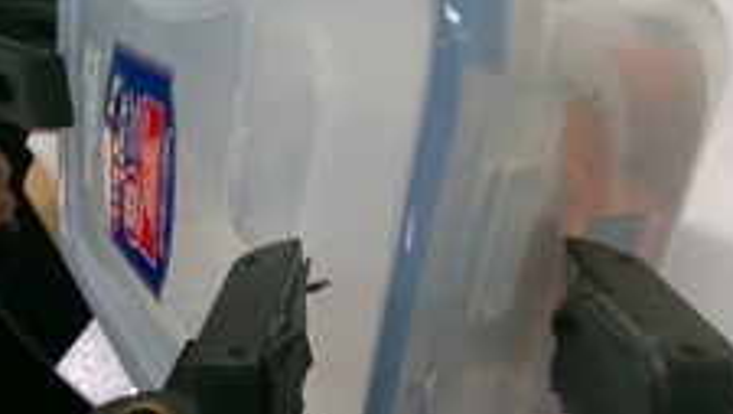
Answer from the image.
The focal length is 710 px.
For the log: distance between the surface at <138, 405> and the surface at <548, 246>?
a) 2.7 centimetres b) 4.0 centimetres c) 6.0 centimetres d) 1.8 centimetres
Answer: c) 6.0 centimetres
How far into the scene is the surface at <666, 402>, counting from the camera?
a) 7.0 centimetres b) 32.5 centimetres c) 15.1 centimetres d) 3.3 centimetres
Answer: a) 7.0 centimetres
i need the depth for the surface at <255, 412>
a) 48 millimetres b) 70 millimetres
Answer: b) 70 millimetres
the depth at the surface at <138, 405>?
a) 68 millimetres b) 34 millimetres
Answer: a) 68 millimetres
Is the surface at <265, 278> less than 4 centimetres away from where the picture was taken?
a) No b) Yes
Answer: a) No
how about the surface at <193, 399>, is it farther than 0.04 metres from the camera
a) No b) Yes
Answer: b) Yes
